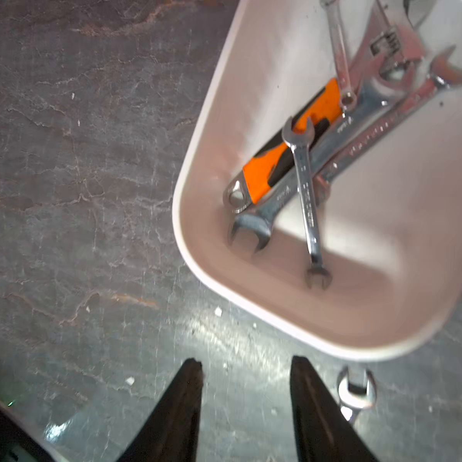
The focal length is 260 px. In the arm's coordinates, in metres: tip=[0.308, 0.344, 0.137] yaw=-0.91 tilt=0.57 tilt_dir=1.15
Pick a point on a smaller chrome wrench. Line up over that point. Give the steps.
Smaller chrome wrench: pixel (297, 141)
Where the gripper would land: (272, 325)
Offset right in the picture ≈ 0.011 m
Offset up in the picture ≈ 0.115 m
Picture right, in the arm's axes = (cos(yaw), sin(yaw)) = (cos(-0.91), sin(-0.91)) = (0.614, -0.790)
Picture up, in the arm's axes = (-sin(yaw), cos(yaw)) = (0.790, 0.614)
Move = offset right · picture right + offset up · picture up = 0.011 · (0.614, -0.790) + 0.115 · (0.790, 0.614) = (0.098, 0.062) m
Target = tip + move = (0.308, 0.344) + (0.098, 0.062) = (0.406, 0.406) m
Length of the move = √(0.098² + 0.062²) = 0.116 m
Lined up to begin with (within 0.02 m)? 0.116 ≥ 0.02, so no
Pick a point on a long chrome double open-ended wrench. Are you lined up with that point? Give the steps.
Long chrome double open-ended wrench: pixel (256, 220)
Where the gripper would land: (272, 325)
Offset right in the picture ≈ -0.024 m
Offset up in the picture ≈ 0.062 m
Picture right, in the arm's axes = (cos(yaw), sin(yaw)) = (cos(-0.91), sin(-0.91)) = (0.614, -0.790)
Picture up, in the arm's axes = (-sin(yaw), cos(yaw)) = (0.790, 0.614)
Move = offset right · picture right + offset up · picture up = -0.024 · (0.614, -0.790) + 0.062 · (0.790, 0.614) = (0.034, 0.057) m
Target = tip + move = (0.308, 0.344) + (0.034, 0.057) = (0.342, 0.401) m
Length of the move = √(0.034² + 0.057²) = 0.066 m
Lined up (within 0.02 m)? 0.066 ≥ 0.02, so no
